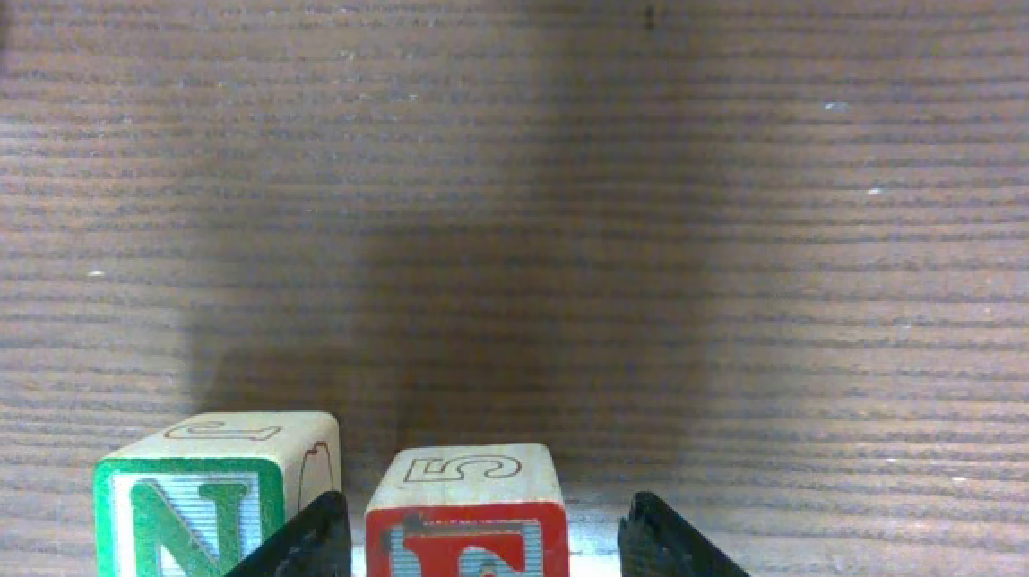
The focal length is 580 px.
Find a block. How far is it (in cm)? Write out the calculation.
Location: (466, 520)
Edge pixels: (366, 549), (566, 542)
Size in pixels = √((566 - 366)² + (549 - 542)²) = 200 px
Physical size ≈ 2.9 cm
Distance = focal length · physical size / size in pixels = 580 · 2.9 / 200 = 8.4 cm
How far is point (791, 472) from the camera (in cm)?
11.3
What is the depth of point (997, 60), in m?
0.106
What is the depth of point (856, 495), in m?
0.113
